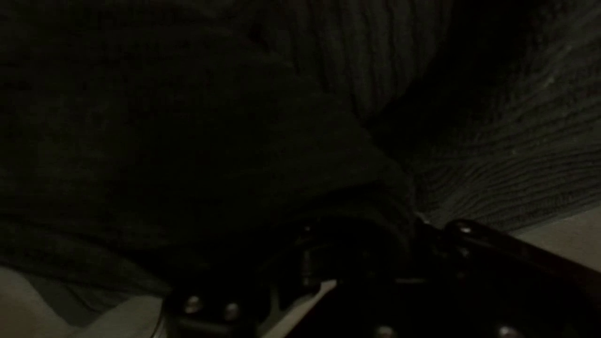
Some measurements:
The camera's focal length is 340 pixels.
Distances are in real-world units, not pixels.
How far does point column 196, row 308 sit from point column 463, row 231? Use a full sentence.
Point column 463, row 231 and point column 196, row 308 are 0.089 m apart.
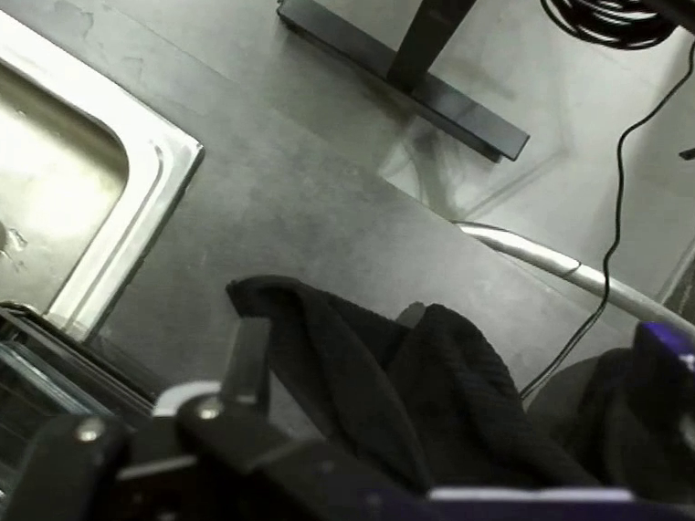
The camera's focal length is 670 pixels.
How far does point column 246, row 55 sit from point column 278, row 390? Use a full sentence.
Point column 278, row 390 and point column 246, row 55 are 1.025 m apart.
